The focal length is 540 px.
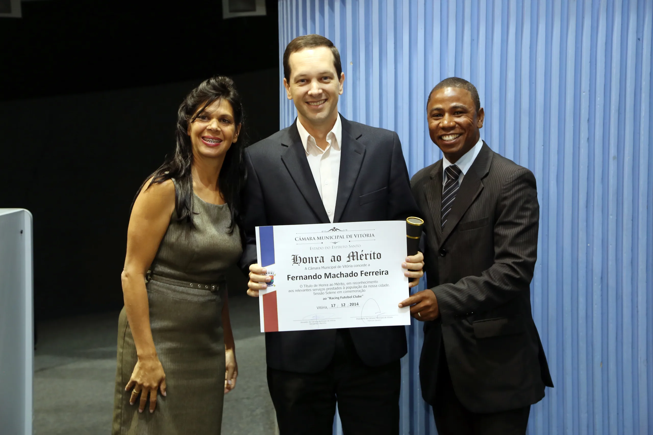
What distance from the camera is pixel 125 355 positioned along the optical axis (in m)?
1.87

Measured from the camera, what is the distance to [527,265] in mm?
1792

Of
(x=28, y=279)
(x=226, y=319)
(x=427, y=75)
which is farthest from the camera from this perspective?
(x=427, y=75)

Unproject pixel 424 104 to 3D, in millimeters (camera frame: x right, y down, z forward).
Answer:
(460, -528, 2523)

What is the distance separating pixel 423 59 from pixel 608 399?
1767mm

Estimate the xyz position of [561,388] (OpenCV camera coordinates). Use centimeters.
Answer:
(108, 78, 247)

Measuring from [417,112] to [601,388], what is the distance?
1.51m

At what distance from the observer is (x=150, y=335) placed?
6.00 ft

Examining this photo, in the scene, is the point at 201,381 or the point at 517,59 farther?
the point at 517,59

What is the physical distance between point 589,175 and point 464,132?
0.84 m

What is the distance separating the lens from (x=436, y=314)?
1.77 metres

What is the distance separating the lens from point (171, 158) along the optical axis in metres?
1.93

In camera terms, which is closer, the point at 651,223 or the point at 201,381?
the point at 201,381

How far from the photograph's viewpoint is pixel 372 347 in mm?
1759

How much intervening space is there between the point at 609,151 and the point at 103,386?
12.6ft

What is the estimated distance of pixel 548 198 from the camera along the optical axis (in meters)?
2.41

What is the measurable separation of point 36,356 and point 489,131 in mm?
4555

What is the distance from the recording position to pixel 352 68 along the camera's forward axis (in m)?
2.61

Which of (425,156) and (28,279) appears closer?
(28,279)

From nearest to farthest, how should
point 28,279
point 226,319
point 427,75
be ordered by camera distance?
point 28,279 → point 226,319 → point 427,75

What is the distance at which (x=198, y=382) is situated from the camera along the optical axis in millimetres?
1910

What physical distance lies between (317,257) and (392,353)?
43 centimetres

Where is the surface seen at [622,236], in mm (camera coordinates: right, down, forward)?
(1308, 82, 2385)
